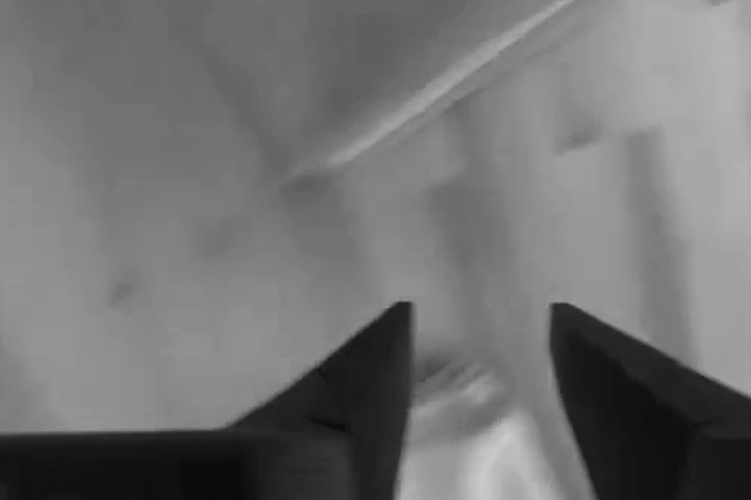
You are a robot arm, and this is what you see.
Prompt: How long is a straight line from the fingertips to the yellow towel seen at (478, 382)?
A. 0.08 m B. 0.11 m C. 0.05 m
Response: B.

